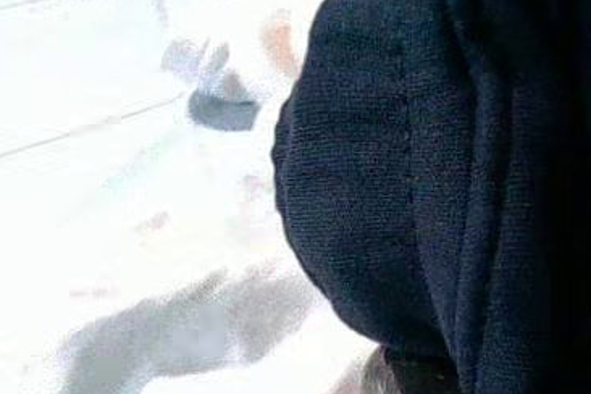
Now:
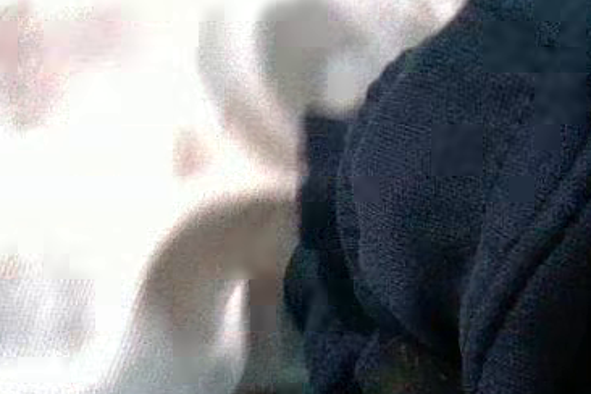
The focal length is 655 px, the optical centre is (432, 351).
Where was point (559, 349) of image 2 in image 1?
moved
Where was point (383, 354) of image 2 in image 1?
on the gripper
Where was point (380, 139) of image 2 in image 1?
moved
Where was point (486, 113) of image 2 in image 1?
moved
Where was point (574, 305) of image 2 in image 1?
moved
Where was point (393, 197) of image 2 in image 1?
moved
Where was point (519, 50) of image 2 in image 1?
moved
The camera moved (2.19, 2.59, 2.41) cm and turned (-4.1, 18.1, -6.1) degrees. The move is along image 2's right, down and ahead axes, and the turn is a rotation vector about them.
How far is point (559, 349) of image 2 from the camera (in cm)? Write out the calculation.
Match in image 1: it moved, so can't triangulate
Depth by eye ~ 7.2 cm
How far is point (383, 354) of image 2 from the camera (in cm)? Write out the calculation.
Match in image 1: it moves with the camera, so can't triangulate
Depth by eye ~ 8.4 cm
